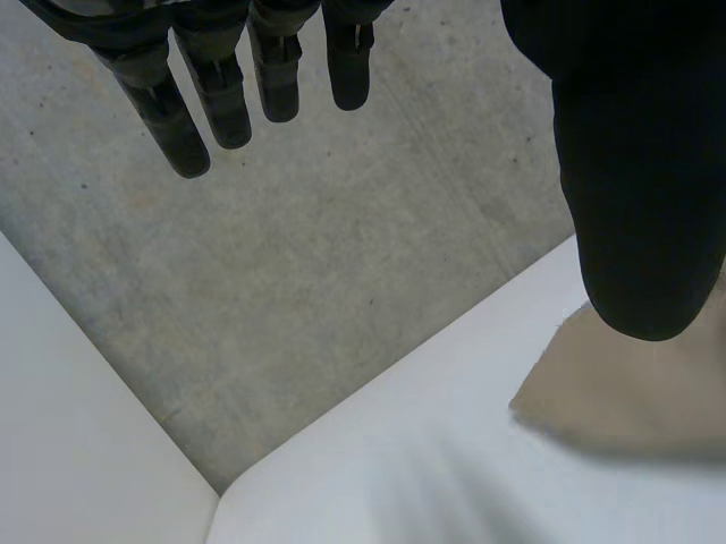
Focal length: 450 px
Operator: Please tell me the depth of the point at <486, 282> as seen from the camera. Measure in mm. Answer in JSON.
Robot: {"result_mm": 704}
Operator: Please tell me the depth of the point at <559, 299> as seen from the camera. Measure in mm. Answer in JSON.
Robot: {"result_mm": 547}
Operator: Please tell me the depth of the point at <159, 510> as seen from the camera. Measure in mm. Answer in JSON.
Robot: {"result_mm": 525}
Operator: Please tell me the depth of the point at <202, 261> as seen from the camera. Measure in mm. Answer in JSON.
Robot: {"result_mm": 645}
